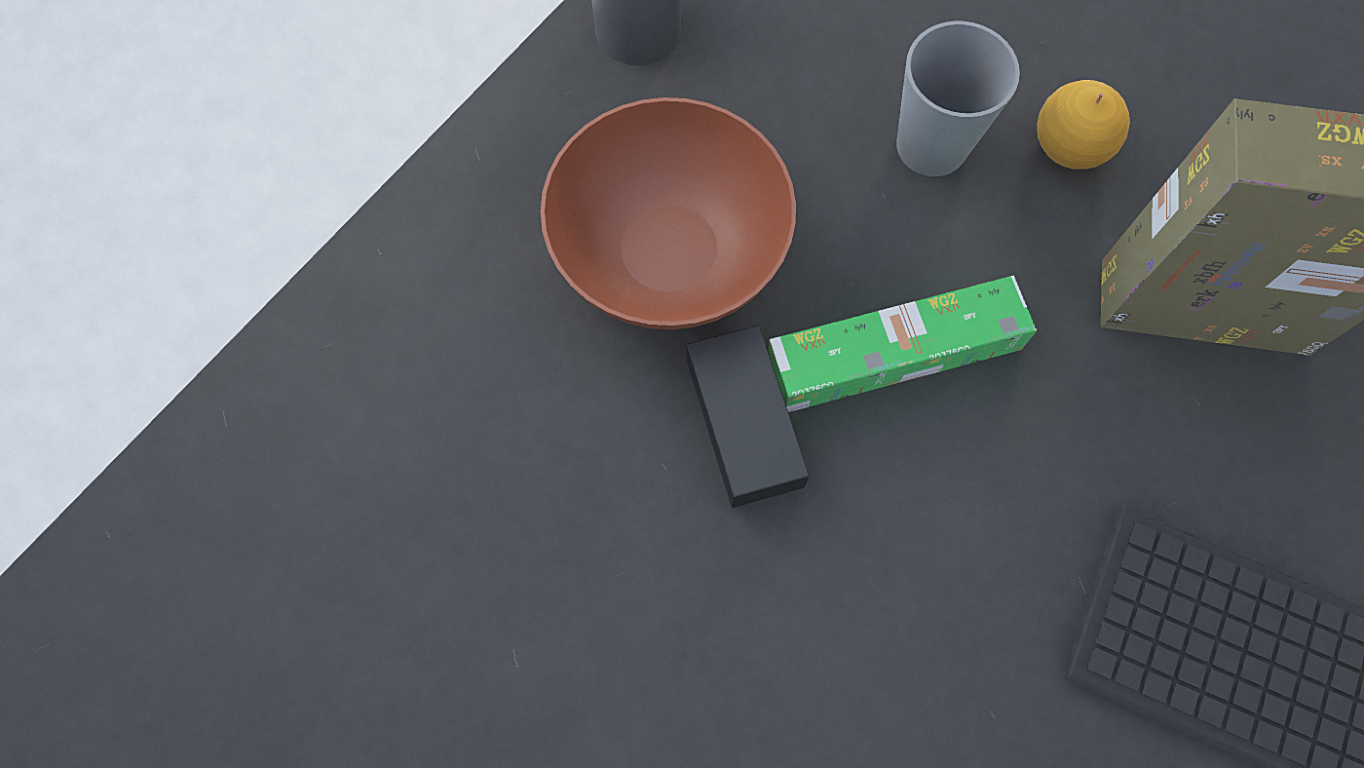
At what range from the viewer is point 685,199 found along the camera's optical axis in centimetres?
88.4

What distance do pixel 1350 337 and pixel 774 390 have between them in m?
0.449

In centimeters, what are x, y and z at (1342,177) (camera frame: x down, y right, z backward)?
(-11.9, 38.2, -64.6)

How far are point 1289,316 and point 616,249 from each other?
1.612 feet

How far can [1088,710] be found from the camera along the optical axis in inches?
29.97

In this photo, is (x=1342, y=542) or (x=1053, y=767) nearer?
(x=1053, y=767)

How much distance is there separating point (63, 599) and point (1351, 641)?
89.0 cm

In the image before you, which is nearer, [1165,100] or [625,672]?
[625,672]

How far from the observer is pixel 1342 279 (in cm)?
73.2

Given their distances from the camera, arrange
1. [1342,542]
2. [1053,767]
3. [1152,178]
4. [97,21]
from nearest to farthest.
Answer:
[1053,767]
[1342,542]
[1152,178]
[97,21]

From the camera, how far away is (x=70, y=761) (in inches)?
29.46

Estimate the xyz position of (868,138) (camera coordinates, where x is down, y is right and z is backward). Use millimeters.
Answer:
(-199, 152, -909)

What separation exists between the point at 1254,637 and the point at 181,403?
0.782 meters

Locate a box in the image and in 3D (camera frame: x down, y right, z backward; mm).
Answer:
(900, 343), at (-29, 158, -808)

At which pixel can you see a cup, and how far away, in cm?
(954, 84), 87.6 cm

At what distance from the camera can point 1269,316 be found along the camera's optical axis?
0.796 m

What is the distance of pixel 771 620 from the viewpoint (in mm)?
781

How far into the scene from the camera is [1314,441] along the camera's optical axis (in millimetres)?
825

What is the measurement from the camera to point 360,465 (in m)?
0.817
